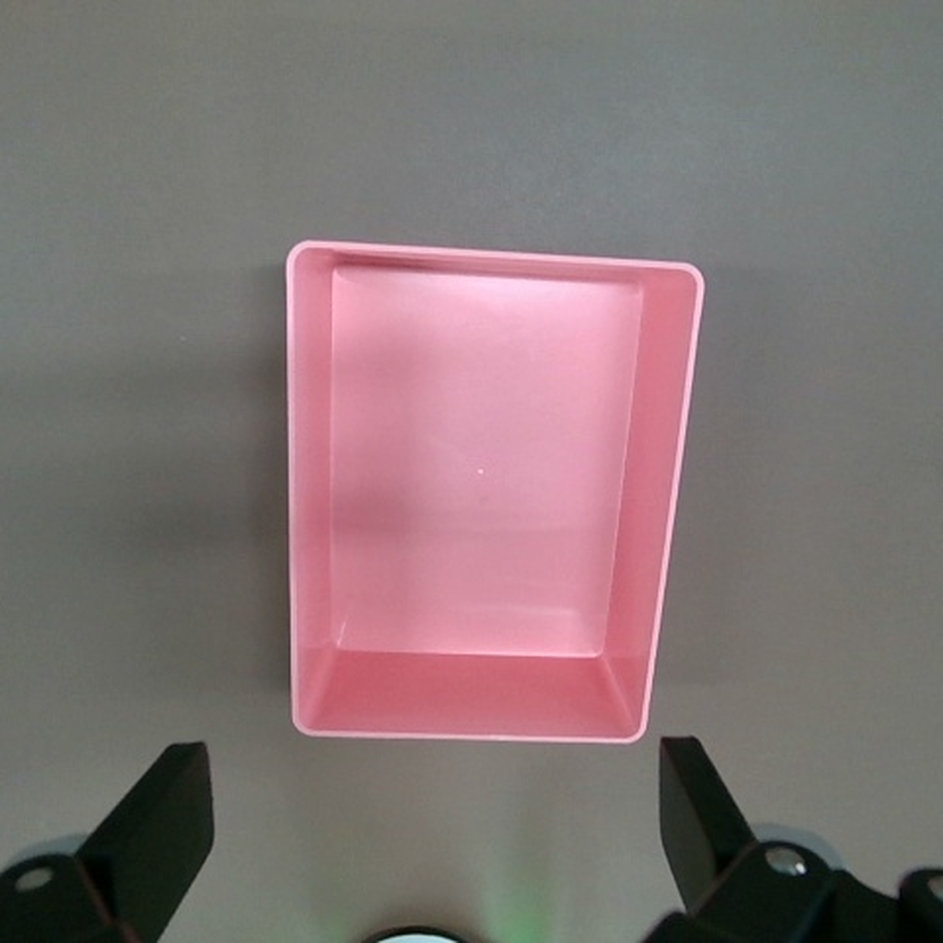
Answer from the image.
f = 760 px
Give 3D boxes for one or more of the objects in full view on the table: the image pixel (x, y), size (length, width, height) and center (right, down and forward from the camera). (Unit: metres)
1. pink plastic tray: [486, 450], [0.322, 0.245, 0.085], [0.006, 0.016, 0.528] m

